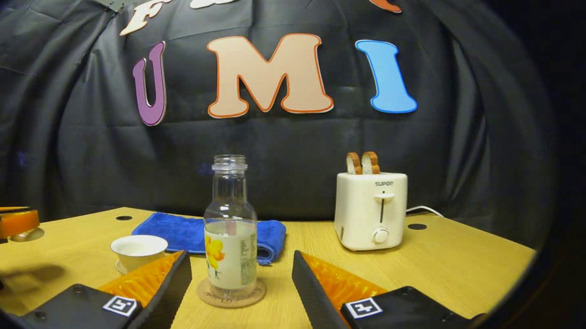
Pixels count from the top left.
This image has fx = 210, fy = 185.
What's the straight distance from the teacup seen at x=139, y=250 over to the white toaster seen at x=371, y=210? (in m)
about 0.394 meters
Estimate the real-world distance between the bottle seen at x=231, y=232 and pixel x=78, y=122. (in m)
about 0.855 meters
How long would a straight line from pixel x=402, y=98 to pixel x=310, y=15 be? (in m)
about 0.467 meters
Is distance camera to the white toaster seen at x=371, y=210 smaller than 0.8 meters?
yes
